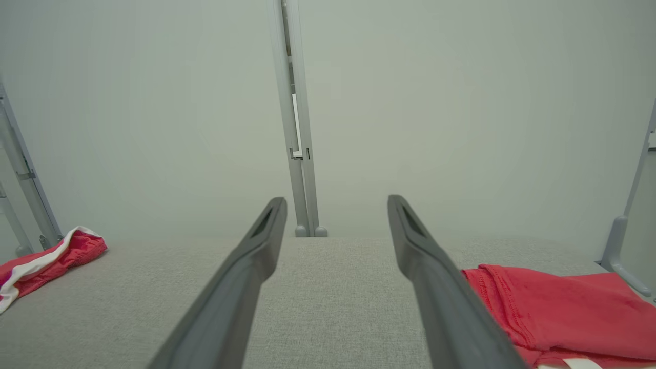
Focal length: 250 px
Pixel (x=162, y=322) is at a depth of 12.5 inches.
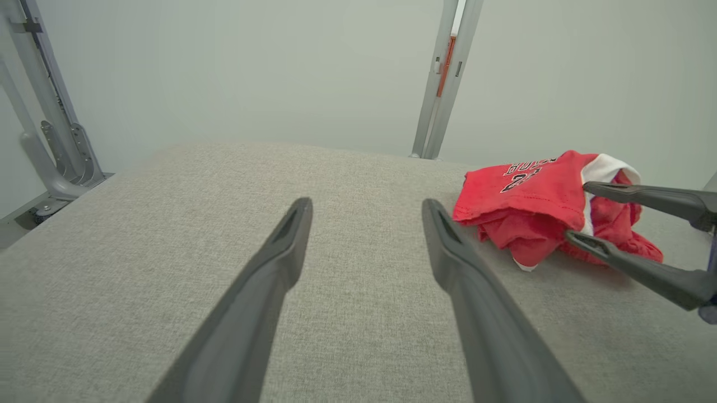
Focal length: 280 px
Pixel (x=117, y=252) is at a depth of 9.5 inches.
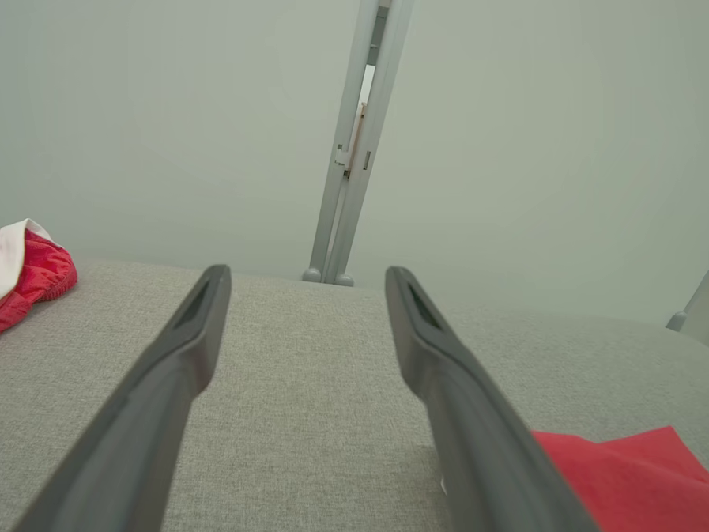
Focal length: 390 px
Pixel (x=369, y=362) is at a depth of 14.2 inches.
